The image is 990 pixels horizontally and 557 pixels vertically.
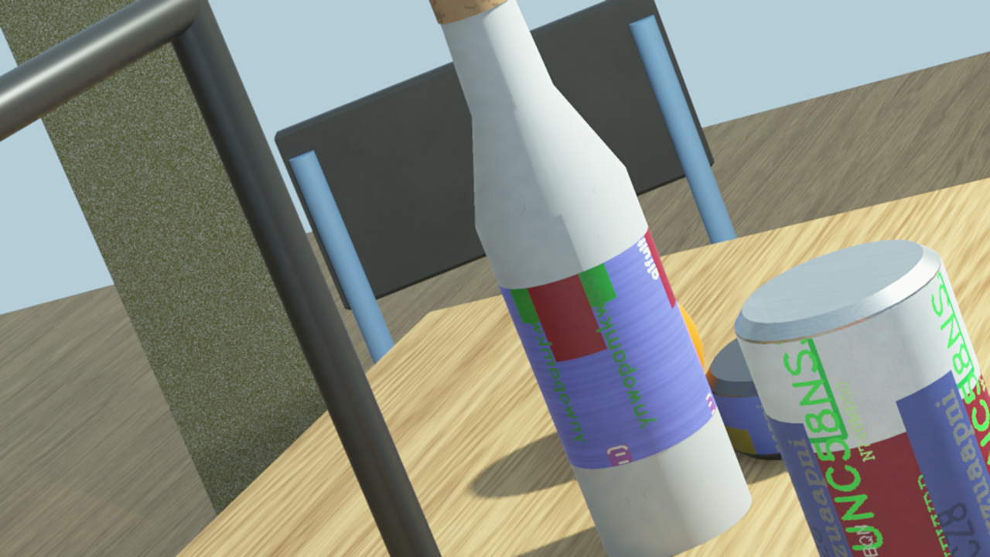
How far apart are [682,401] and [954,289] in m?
0.22

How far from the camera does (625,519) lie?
92.9cm

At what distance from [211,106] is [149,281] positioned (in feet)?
10.43

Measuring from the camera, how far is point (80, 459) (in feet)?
16.54

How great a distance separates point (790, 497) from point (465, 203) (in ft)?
5.52

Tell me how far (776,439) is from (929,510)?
0.172ft

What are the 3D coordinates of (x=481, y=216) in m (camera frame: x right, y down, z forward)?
(-0.005, -0.023, 0.912)

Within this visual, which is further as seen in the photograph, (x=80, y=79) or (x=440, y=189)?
(x=440, y=189)

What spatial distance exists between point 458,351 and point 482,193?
39.0 cm

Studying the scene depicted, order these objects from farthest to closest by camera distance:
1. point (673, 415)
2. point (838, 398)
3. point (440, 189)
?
point (440, 189) → point (673, 415) → point (838, 398)

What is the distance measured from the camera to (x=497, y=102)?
2.944 feet

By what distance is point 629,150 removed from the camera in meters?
2.61

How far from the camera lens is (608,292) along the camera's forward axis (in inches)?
35.52

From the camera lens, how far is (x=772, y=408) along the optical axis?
0.75 meters

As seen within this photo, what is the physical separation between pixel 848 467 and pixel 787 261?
489 millimetres

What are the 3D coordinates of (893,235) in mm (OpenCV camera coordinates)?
(192, -21, 1197)

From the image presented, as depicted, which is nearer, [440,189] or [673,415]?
[673,415]

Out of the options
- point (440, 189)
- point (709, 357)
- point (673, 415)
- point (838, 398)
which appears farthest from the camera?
point (440, 189)

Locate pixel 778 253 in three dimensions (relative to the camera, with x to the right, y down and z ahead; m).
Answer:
(0.142, -0.013, 1.242)

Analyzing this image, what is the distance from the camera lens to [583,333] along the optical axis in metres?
0.91

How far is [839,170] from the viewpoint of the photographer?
4.93 meters

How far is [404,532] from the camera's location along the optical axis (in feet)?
2.80

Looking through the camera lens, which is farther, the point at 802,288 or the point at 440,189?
the point at 440,189
